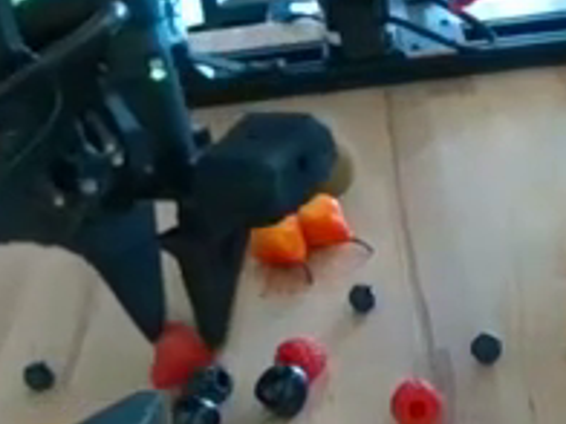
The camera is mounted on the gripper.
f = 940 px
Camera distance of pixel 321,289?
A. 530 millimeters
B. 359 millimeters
A
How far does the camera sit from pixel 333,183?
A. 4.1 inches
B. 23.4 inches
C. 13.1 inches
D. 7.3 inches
B
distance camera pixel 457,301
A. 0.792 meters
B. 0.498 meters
B
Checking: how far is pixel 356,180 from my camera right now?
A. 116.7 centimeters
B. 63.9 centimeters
B
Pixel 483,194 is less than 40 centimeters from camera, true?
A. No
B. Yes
A
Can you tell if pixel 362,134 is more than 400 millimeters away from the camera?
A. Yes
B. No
A
